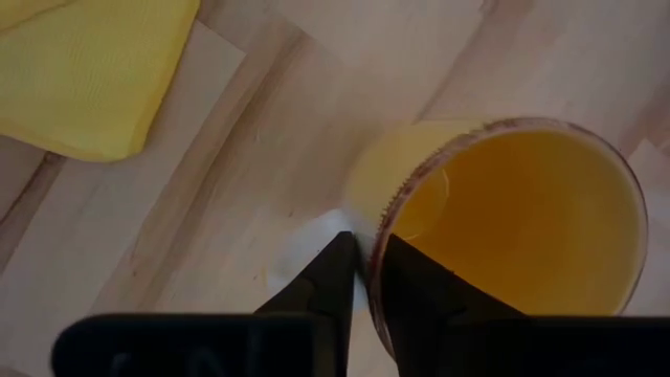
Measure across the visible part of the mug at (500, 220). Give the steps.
Physical span ~ 8.9 cm
Opposite edges: (359, 242), (643, 199)
Span in pixels = sqrt((643 - 359)**2 + (242 - 199)**2) = 287 px
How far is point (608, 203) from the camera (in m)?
0.110
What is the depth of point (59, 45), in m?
0.140
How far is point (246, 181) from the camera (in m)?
0.176
